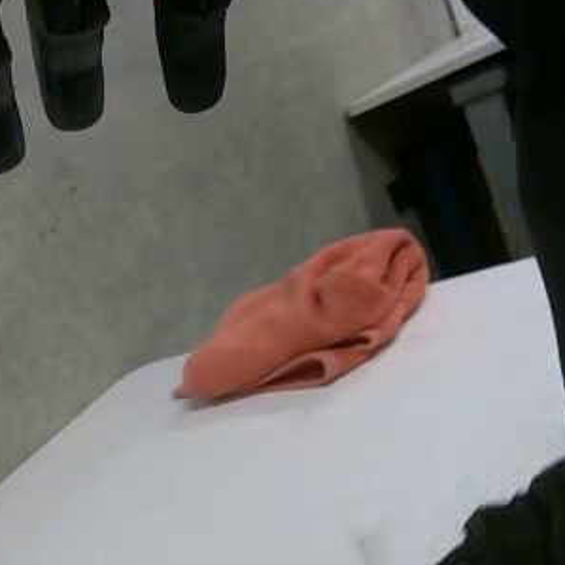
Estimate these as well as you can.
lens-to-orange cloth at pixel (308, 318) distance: 63.0 cm
